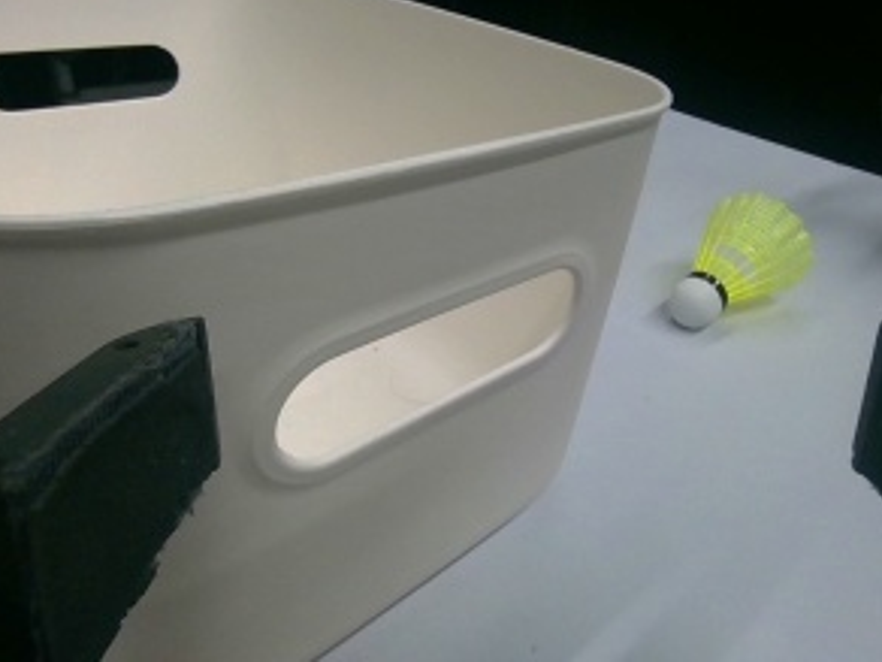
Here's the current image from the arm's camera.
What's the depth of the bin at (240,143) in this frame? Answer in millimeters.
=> 346 millimeters
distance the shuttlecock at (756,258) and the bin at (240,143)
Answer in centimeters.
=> 28.3 centimeters
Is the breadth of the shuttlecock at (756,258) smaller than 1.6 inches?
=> no
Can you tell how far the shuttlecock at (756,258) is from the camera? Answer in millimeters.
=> 355 millimeters
